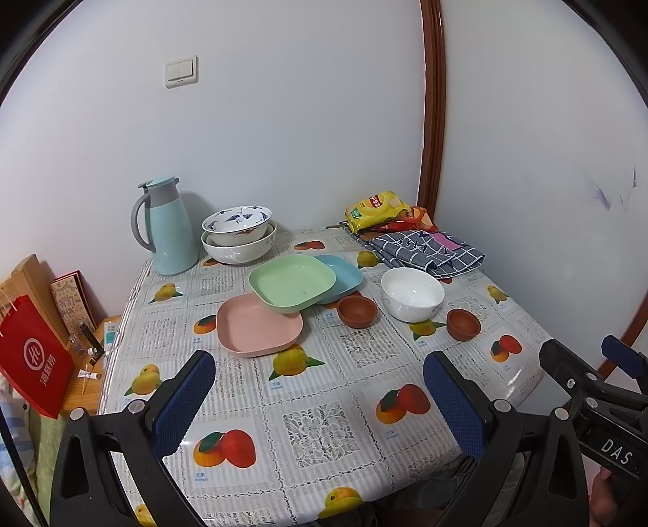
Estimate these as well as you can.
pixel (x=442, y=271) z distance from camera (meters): 0.54
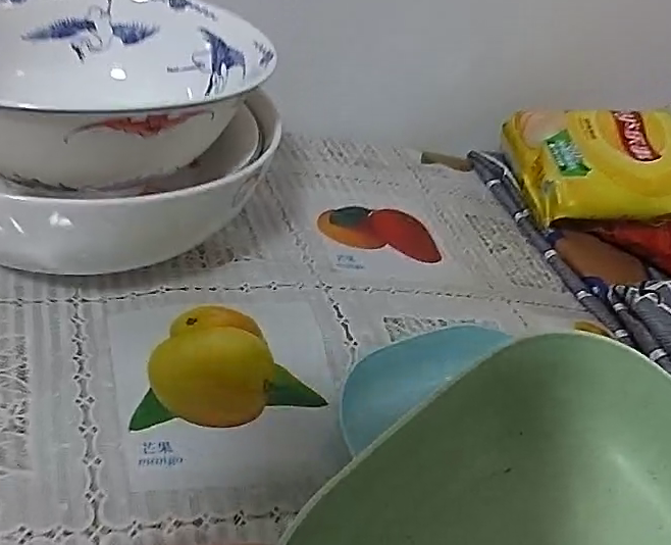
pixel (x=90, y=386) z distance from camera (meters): 0.23
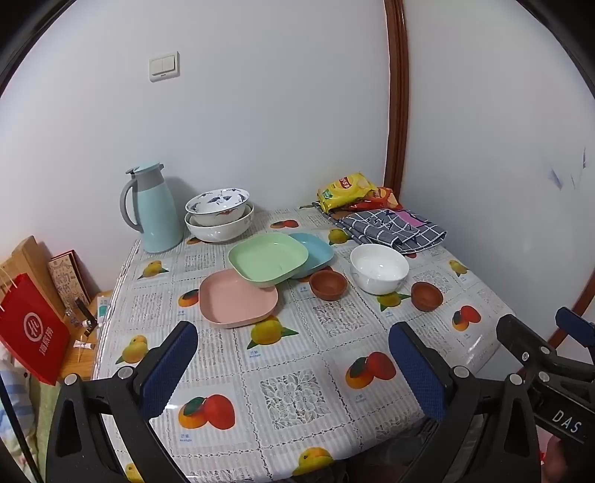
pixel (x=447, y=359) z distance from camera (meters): 0.29
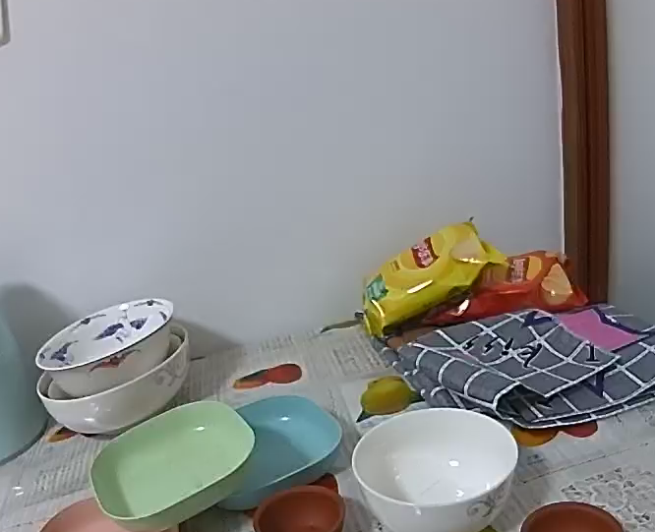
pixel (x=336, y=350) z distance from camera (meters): 0.75
